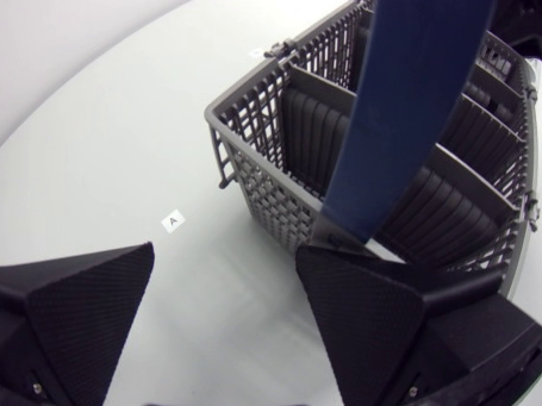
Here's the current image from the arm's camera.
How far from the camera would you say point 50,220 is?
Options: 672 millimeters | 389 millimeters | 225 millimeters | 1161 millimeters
225 millimeters
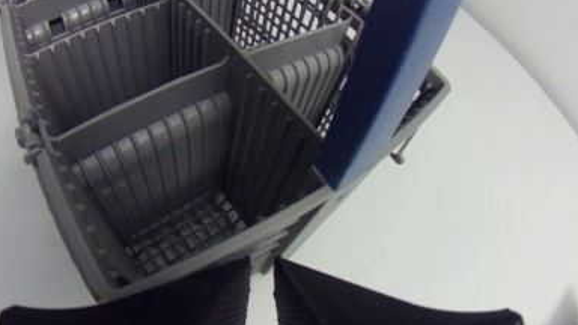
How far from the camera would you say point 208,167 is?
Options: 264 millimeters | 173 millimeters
173 millimeters
